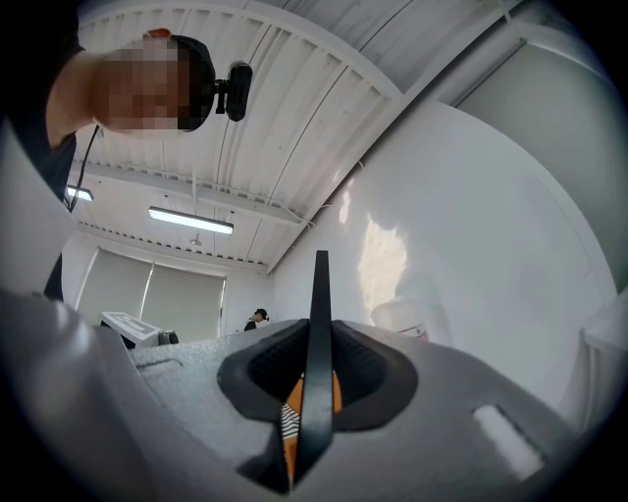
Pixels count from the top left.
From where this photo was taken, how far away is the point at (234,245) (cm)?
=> about 279.7 cm
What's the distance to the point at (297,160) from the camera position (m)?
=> about 1.581 m
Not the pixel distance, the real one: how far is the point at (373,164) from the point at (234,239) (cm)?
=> about 264.5 cm
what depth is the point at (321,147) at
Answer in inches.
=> about 58.4 in
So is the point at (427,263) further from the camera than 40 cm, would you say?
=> yes
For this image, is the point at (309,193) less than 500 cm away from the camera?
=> yes
